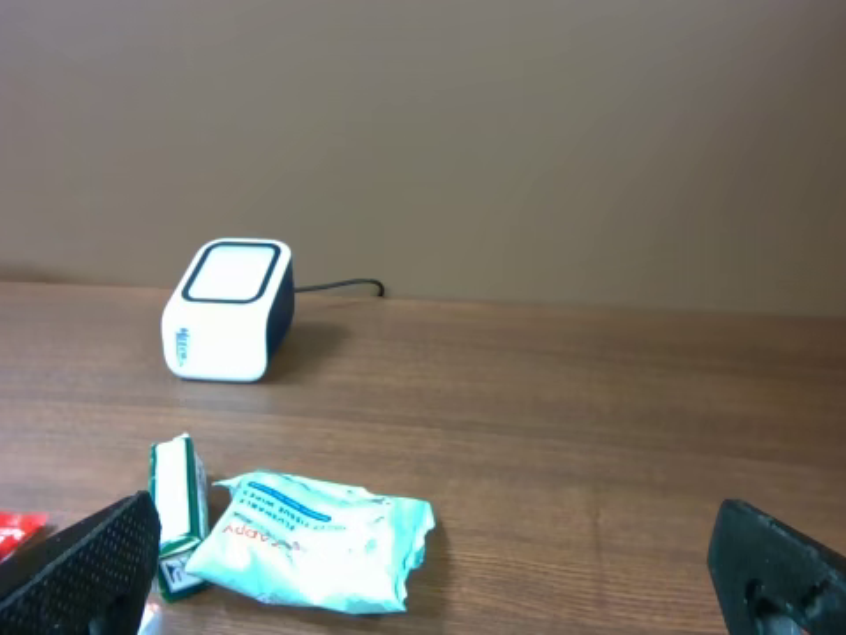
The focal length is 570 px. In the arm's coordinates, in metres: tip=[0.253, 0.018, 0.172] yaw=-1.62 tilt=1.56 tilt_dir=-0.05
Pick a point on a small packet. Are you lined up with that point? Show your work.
Small packet: at (7, 530)
Going straight down, the gripper lands: below the picture
Offset right in the picture ≈ -0.239 m
Offset up in the picture ≈ 0.162 m
Picture right, in the arm's axes = (cos(yaw), sin(yaw)) = (cos(-1.62), sin(-1.62)) = (-0.049, -0.999)
Picture up, in the arm's axes = (-sin(yaw), cos(yaw)) = (0.999, -0.049)
Move = offset right × picture right + offset up × picture up = -0.239 × (-0.049, -0.999) + 0.162 × (0.999, -0.049) = (0.174, 0.231) m
New position = tip + move = (0.253, 0.018) + (0.174, 0.231) = (0.427, 0.249) m
Distance to move = √(0.174² + 0.231²) = 0.289 m
Lined up (within 0.02 m)? 0.289 ≥ 0.02, so no
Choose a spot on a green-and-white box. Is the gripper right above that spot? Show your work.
Green-and-white box: at (177, 464)
Going straight down, the gripper lands: below the picture
Offset right in the picture ≈ -0.151 m
Offset up in the picture ≈ 0.191 m
Picture right, in the arm's axes = (cos(yaw), sin(yaw)) = (cos(-1.62), sin(-1.62)) = (-0.049, -0.999)
Picture up, in the arm's axes = (-sin(yaw), cos(yaw)) = (0.999, -0.049)
Move = offset right × picture right + offset up × picture up = -0.151 × (-0.049, -0.999) + 0.191 × (0.999, -0.049) = (0.198, 0.141) m
New position = tip + move = (0.253, 0.018) + (0.198, 0.141) = (0.451, 0.159) m
Distance to move = √(0.198² + 0.141²) = 0.243 m
Lined up (within 0.02 m)? 0.243 ≥ 0.02, so no
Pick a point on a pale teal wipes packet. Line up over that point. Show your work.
Pale teal wipes packet: at (312, 544)
Going straight down, the gripper lands: below the picture
Offset right in the picture ≈ -0.061 m
Offset up in the picture ≈ 0.139 m
Picture right, in the arm's axes = (cos(yaw), sin(yaw)) = (cos(-1.62), sin(-1.62)) = (-0.049, -0.999)
Picture up, in the arm's axes = (-sin(yaw), cos(yaw)) = (0.999, -0.049)
Move = offset right × picture right + offset up × picture up = -0.061 × (-0.049, -0.999) + 0.139 × (0.999, -0.049) = (0.142, 0.054) m
New position = tip + move = (0.253, 0.018) + (0.142, 0.054) = (0.395, 0.072) m
Distance to move = √(0.142² + 0.054²) = 0.152 m
Lined up before the move (within 0.02 m)? 0.152 ≥ 0.02, so no
